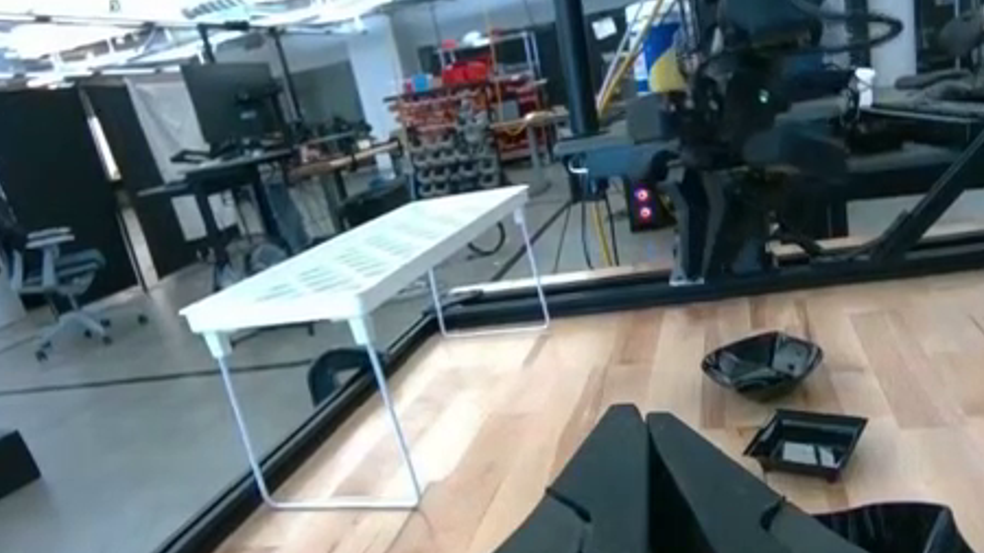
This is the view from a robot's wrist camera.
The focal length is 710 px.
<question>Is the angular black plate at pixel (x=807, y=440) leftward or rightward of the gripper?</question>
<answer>Confirmed: right.</answer>
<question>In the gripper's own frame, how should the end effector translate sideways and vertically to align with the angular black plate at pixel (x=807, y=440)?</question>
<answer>You'd move 12.2 cm right and 16.2 cm down.</answer>
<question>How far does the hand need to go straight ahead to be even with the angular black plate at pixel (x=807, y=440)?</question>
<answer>28.2 cm along the approach axis.</answer>
